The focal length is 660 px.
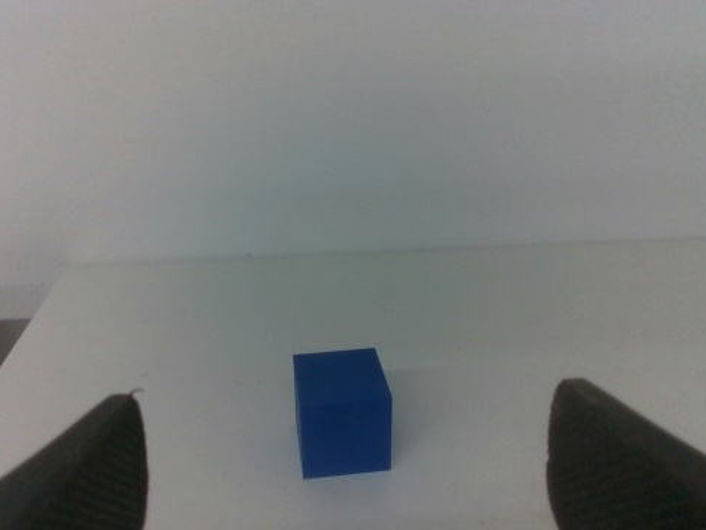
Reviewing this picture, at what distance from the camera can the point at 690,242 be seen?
0.65 meters

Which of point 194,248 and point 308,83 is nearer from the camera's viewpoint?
point 308,83

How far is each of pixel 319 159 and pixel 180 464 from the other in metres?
0.31

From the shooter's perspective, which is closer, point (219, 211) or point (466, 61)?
point (466, 61)

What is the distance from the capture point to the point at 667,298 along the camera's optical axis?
0.55m

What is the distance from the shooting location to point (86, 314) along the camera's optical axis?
1.788 ft

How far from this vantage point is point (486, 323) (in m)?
0.52

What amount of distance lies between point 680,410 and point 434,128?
304mm

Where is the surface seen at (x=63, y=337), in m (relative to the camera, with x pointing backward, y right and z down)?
(-0.512, -0.224, 0.057)

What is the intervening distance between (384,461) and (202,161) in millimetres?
338

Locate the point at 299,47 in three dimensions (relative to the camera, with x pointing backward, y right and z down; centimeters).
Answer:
(-56.0, -4.5, -18.2)

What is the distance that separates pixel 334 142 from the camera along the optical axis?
1.957ft

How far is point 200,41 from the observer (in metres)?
0.55

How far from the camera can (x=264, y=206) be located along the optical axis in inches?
24.33

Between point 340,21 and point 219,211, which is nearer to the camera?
point 340,21

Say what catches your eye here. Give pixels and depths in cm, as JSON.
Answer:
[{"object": "blue cube", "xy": [343, 412], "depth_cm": 35.4}]

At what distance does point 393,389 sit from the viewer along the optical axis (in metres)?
0.45

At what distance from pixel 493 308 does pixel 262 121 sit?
0.837 ft
